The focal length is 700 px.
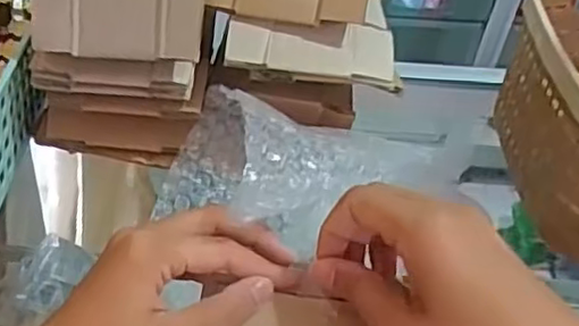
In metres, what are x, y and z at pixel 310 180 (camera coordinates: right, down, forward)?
(0.009, 0.009, 0.348)

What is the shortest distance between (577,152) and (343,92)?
140 millimetres

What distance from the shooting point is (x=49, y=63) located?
411 millimetres

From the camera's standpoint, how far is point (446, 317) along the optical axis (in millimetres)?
273

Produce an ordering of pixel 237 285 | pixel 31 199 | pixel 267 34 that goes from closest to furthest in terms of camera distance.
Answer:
pixel 237 285 → pixel 267 34 → pixel 31 199

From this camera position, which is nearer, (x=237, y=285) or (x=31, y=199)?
(x=237, y=285)

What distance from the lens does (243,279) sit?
0.32 meters

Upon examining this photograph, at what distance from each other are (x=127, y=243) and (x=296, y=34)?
0.653 ft

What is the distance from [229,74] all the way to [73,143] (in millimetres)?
112

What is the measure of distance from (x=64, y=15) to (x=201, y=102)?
10.0 centimetres

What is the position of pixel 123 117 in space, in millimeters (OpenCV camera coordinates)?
(-108, -30, 441)

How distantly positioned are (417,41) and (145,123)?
1.65 metres

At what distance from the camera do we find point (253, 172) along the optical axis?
32.5cm

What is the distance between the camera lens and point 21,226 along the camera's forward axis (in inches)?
34.32

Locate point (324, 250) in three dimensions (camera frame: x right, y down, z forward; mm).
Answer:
(15, 41, 329)

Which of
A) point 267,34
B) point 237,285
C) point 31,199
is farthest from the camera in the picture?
point 31,199

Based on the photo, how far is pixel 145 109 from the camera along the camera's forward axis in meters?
0.44

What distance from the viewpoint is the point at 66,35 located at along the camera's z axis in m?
0.40

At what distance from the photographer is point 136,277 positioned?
11.50 inches

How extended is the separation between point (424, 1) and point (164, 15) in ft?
5.41

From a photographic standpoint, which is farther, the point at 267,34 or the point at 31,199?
the point at 31,199

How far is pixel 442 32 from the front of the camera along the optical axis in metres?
1.98
